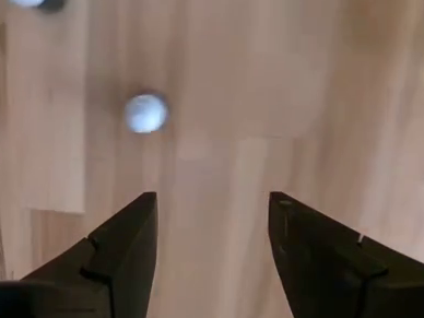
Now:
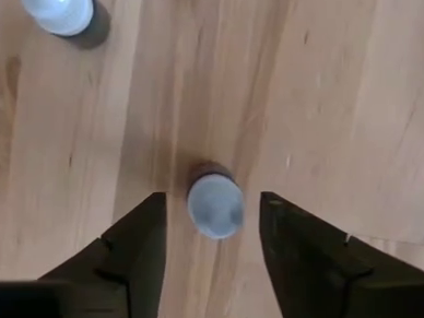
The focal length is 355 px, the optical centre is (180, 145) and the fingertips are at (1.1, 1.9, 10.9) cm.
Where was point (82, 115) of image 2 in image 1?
[53, 64]
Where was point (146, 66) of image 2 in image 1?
[96, 23]
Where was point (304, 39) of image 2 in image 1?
out of view
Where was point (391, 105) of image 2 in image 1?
[277, 38]
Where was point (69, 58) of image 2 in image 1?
[38, 21]
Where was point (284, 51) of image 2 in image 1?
[195, 4]
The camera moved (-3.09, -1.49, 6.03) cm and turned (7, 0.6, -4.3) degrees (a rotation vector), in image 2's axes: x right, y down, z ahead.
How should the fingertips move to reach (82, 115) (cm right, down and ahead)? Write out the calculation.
Match in image 1: (53, 64)
Lens distortion: small
Without the rotation = (53, 64) rotated by (-7, -0.6, 4.3) degrees = (56, 99)
Disparity in x = 56 - 82 = -26 px
Pixels from centre = 56 - 180 = -124 px
Depth = (focal length * move right - pixels from centre * move ahead) / disparity = (355 * (-3.09) - (-124) * 6.03) / (-26) = (-1096.95 - (-747.72)) / (-26) = -349.23 / (-26) = 13.4 cm
Right of the camera = (x - centre x) * depth / focal length = (82 - 180) * 13.4 / 355 = -3.7 cm
Down from the camera = (y - centre y) * depth / focal length = (115 - 145) * 13.4 / 355 = -1.1 cm
Offset = (right, down, depth) - fingertips = (-3.7, -1.1, 13.4) - (1.1, 1.9, 10.9) = (-4.8, -3.0, 2.5) cm
Between the fingers? no
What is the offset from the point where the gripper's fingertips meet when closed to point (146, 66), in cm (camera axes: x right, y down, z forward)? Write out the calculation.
Match in image 1: (96, 23)
Lens distortion: small
Without the rotation = (96, 23) rotated by (-7, -0.6, 4.3) degrees = (103, 64)
Disparity in x = 103 - 146 = -43 px
Pixels from centre = 103 - 180 = -77 px
Depth = (focal length * move right - pixels from centre * move ahead) / disparity = (355 * (-3.09) - (-77) * 6.03) / (-43) = (-1096.95 - (-464.31)) / (-43) = -632.64 / (-43) = 14.7 cm
Right of the camera = (x - centre x) * depth / focal length = (146 - 180) * 14.7 / 355 = -1.4 cm
Down from the camera = (y - centre y) * depth / focal length = (66 - 145) * 14.7 / 355 = -3.3 cm
Offset = (right, down, depth) - fingertips = (-1.4, -3.3, 14.7) - (1.1, 1.9, 10.9) = (-2.5, -5.2, 3.8) cm
Between the fingers? no
